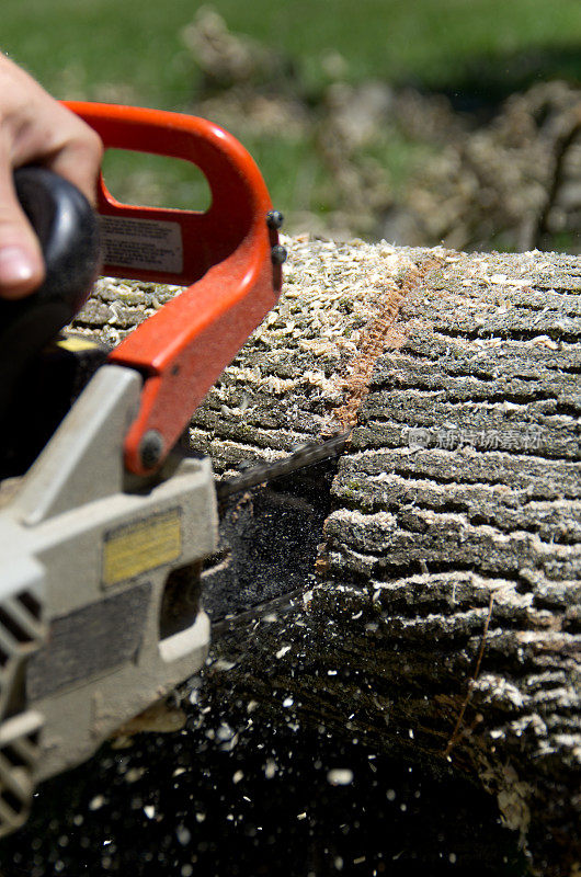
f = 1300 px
So how far away from us is the orange chainsaw handle at (x=201, y=263) in this picture, in m? Format: JSON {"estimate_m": 0.647}
Quick one: depth of the white label with text at (x=143, y=243), in m? Format: JSON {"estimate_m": 0.655}
Less than 1.6 m from the camera: is that where the surface at (x=349, y=521) is? Format: JSON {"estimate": true}
Tell me which of the surface at (x=335, y=289) and the yellow warning sticker at (x=141, y=546) sits nearer to the lens. Format: JSON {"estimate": "yellow warning sticker at (x=141, y=546)"}
Camera distance of the surface at (x=406, y=457), in m? Format: JSON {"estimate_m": 0.666}
Please verify whether the lens is less than 0.56 m from the surface at (x=204, y=425). Format: JSON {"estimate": false}
What's the 3D distance the white label with text at (x=143, y=243) to the orange chainsaw handle at (x=201, y=263), in m? Format: JSON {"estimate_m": 0.033}
